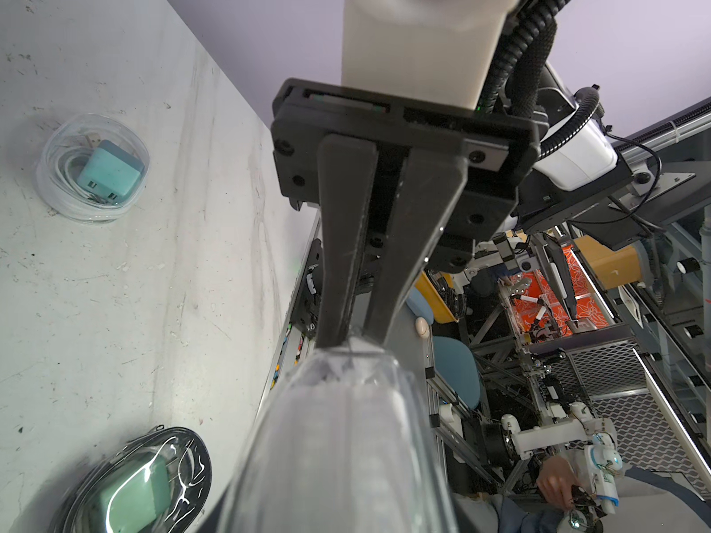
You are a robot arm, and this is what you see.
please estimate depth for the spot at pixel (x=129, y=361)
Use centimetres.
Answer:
27.0 centimetres
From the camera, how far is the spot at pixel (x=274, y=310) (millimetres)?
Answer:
449 millimetres
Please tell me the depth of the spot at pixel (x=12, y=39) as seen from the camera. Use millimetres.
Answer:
277 millimetres
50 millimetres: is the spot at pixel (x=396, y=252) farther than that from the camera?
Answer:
yes
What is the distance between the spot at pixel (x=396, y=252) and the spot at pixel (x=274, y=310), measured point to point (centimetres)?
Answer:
38.3 centimetres
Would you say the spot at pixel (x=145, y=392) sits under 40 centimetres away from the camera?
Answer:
yes
